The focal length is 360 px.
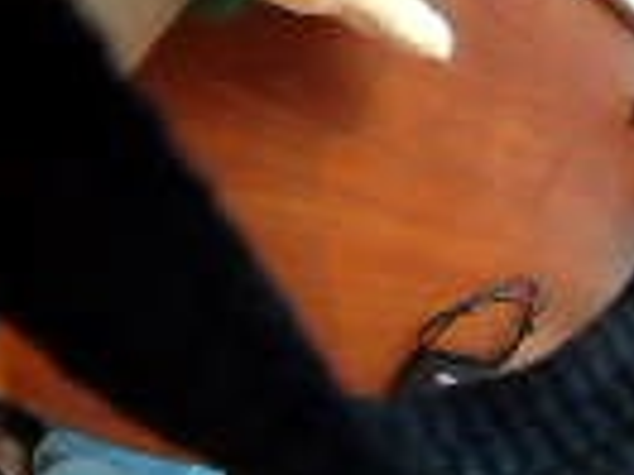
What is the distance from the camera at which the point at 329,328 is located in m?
0.32

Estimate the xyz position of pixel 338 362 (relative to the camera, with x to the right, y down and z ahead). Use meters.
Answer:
(0.016, 0.116, 0.344)

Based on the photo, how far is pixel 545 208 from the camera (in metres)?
0.28

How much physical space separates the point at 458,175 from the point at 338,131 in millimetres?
98

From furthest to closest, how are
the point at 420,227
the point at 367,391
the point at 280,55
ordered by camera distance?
the point at 367,391 → the point at 420,227 → the point at 280,55

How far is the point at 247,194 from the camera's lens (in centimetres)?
24.2

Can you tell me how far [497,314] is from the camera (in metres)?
0.35

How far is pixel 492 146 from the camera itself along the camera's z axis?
0.793 ft

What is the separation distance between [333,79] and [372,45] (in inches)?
1.24

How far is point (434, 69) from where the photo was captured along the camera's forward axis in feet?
0.68

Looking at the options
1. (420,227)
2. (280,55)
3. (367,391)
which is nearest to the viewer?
(280,55)

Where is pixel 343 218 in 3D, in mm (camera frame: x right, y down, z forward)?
(18, -13, 260)

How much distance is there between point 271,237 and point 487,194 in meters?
0.17

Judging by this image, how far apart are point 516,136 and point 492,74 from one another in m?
0.06

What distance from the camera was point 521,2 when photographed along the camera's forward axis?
181 mm

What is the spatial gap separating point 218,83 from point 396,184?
0.13 metres

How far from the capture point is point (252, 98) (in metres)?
0.21

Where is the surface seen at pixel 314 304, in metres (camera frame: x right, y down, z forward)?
(-0.003, 0.054, 0.301)

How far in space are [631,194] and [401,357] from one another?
30.6cm

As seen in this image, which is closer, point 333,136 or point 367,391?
point 333,136

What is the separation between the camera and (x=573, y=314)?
15.37 inches

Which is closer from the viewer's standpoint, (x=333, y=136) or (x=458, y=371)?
(x=333, y=136)

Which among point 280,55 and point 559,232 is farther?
point 559,232
